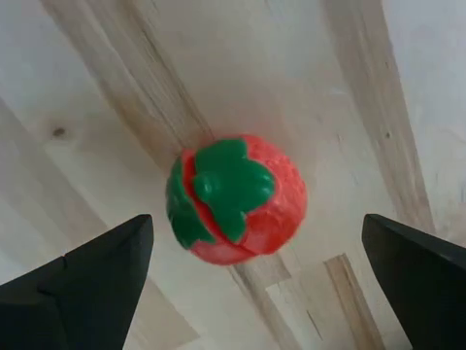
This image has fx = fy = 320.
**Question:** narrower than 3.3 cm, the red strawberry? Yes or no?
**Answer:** no

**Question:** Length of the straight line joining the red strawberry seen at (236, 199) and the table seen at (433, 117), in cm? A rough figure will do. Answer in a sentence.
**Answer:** It comes to 9 cm.

